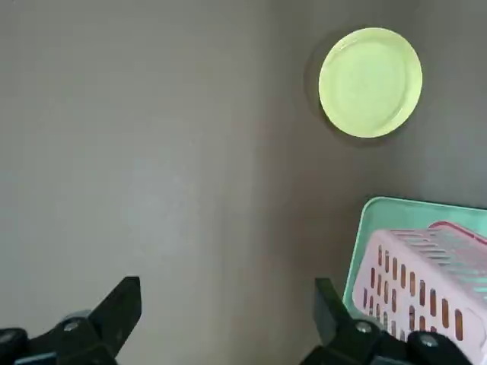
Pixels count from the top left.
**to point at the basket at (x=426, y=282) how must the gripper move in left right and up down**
19.8 cm right; 7.0 cm down

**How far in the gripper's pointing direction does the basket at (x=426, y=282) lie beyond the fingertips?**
About 14.9 cm

